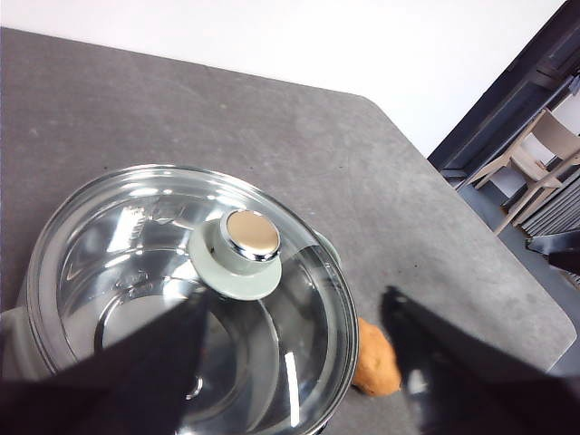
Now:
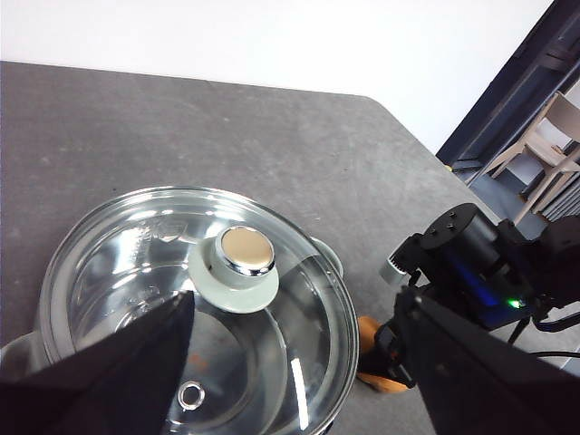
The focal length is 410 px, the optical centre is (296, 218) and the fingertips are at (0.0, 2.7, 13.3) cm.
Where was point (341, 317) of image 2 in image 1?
[339, 311]
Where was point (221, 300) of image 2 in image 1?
[222, 285]
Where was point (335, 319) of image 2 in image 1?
[333, 312]
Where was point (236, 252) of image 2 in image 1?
[241, 235]
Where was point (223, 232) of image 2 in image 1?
[228, 214]
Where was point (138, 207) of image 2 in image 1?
[137, 184]
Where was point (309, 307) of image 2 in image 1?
[304, 301]
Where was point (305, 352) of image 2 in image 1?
[300, 346]
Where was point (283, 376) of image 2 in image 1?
[274, 371]
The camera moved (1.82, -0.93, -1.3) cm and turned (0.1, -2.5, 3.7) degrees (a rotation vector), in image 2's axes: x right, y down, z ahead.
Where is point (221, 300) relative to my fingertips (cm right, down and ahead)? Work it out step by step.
Same point in image 1: (222, 285)
Lens distortion: small
Without the rotation = (222, 285) rotated by (-0.1, 2.5, -3.7) degrees = (245, 289)
Shift in x = 245 - 221 = 24 px
Pixels from centre = 245 - 296 = -51 px
Depth = (focal length * move right - pixels from centre * move ahead) / shift = (410 * 1.82 - (-51) * (-1.3)) / 24 = (746.2 - 66.3) / 24 = 679.9 / 24 = 28.3 cm
Right of the camera = (x - centre x) * depth / focal length = (221 - 296) * 28.3 / 410 = -5.2 cm
Down from the camera = (y - centre y) * depth / focal length = (300 - 218) * 28.3 / 410 = 5.7 cm
Offset = (right, down, depth) - fingertips = (-5.2, 5.7, 28.3) - (0.0, 2.7, 13.3) = (-5.2, 3.0, 15.0) cm
Between the fingers? no
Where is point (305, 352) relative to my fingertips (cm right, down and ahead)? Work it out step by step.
Same point in image 1: (300, 346)
Lens distortion: small
Without the rotation = (300, 346) rotated by (-0.1, 2.5, -3.7) degrees = (326, 346)
Shift in x = 326 - 305 = 21 px
Pixels from centre = 326 - 296 = 30 px
Depth = (focal length * move right - pixels from centre * move ahead) / shift = (410 * 1.82 - 30 * (-1.3)) / 21 = (746.2 - (-39)) / 21 = 785.2 / 21 = 37.4 cm
Right of the camera = (x - centre x) * depth / focal length = (305 - 296) * 37.4 / 410 = 0.8 cm
Down from the camera = (y - centre y) * depth / focal length = (352 - 218) * 37.4 / 410 = 12.2 cm
Offset = (right, down, depth) - fingertips = (0.8, 12.2, 37.4) - (0.0, 2.7, 13.3) = (0.8, 9.5, 24.1) cm
Between the fingers? no
